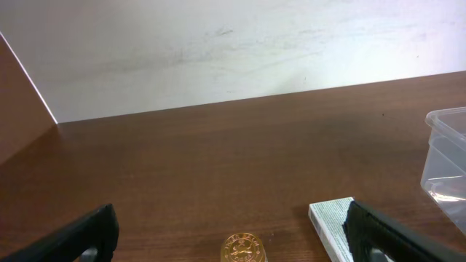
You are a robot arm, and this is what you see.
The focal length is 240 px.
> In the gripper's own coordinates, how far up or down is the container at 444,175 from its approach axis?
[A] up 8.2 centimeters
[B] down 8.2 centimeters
B
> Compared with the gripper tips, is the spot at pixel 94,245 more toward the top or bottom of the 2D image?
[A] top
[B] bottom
B
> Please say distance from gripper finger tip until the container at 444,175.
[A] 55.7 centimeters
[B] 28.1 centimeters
B
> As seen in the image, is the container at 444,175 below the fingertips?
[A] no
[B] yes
A
